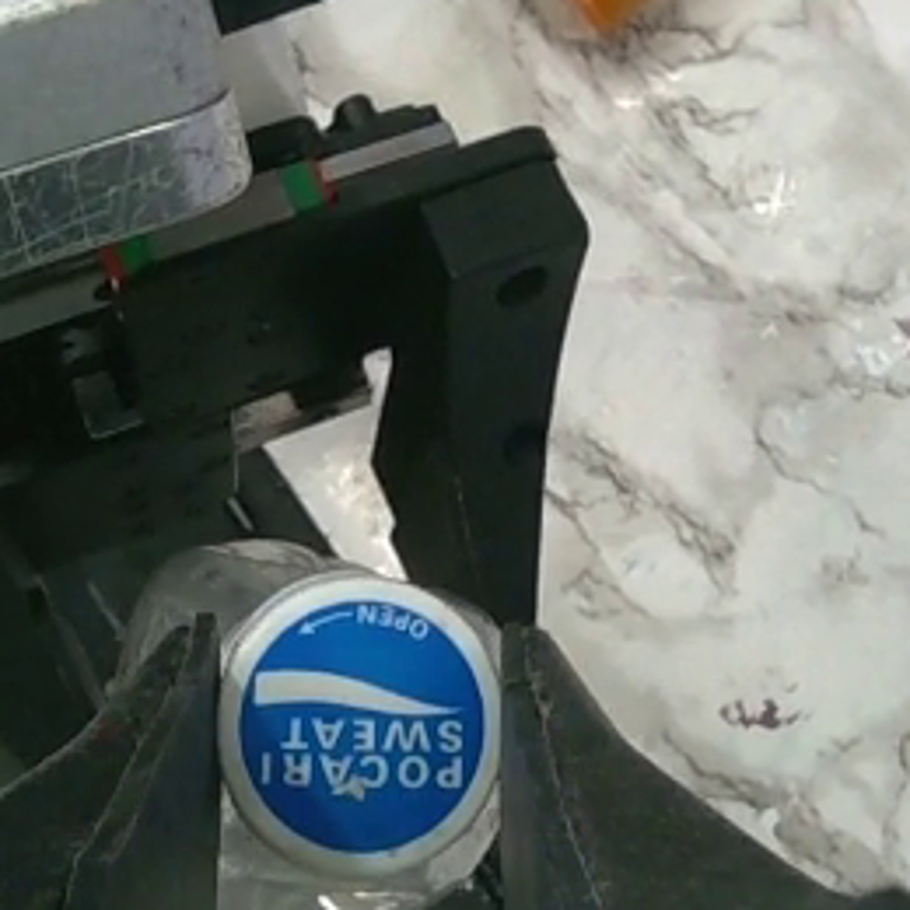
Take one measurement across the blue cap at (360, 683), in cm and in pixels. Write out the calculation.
Physical span: about 2.9 cm
Edge pixels: (360, 575), (360, 869)
Apparent span = 869 - 575 = 294 px
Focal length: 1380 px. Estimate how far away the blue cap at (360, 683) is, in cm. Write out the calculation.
Depth = focal length * physical span / apparent span = 1380 * 2.9 / 294 = 13.6 cm
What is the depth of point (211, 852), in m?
0.103
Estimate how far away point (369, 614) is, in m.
0.134
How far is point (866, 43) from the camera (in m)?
0.474
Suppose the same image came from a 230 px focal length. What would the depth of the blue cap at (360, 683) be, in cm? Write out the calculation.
Depth = focal length * physical span / apparent span = 230 * 2.9 / 294 = 2.3 cm
